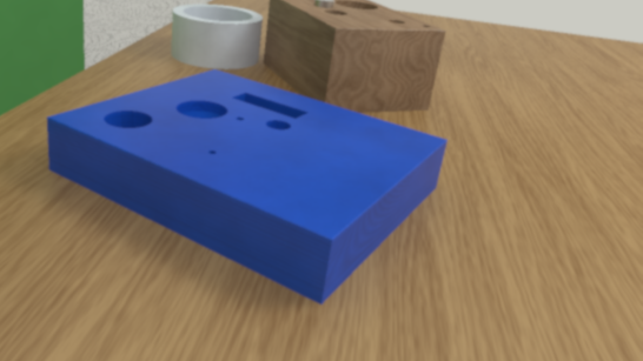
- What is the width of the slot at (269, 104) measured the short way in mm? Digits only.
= 18
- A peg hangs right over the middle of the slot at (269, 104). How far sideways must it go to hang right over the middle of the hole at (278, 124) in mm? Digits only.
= 37
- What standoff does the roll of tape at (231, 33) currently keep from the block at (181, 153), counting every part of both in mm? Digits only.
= 123
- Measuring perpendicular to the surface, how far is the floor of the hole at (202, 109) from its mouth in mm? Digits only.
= 8
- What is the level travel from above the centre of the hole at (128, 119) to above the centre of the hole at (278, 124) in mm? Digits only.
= 96
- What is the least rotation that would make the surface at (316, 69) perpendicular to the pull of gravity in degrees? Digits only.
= 90
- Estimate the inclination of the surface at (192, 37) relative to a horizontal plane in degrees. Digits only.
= 90
